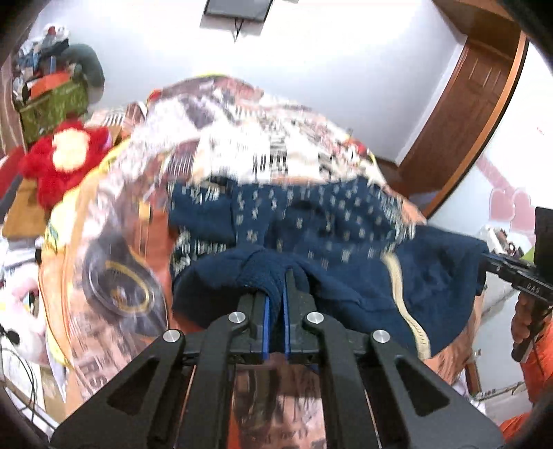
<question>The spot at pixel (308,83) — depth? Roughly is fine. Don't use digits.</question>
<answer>One hundred forty-one centimetres.</answer>
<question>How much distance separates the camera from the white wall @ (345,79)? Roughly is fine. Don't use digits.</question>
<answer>One hundred forty-one centimetres.</answer>
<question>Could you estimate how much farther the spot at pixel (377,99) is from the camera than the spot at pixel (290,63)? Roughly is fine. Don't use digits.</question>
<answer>Thirty-five centimetres.</answer>
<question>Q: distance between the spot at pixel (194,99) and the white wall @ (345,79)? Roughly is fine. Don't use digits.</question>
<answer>One hundred forty-two centimetres.</answer>
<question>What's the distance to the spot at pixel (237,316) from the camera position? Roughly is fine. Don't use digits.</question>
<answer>Eight centimetres.</answer>
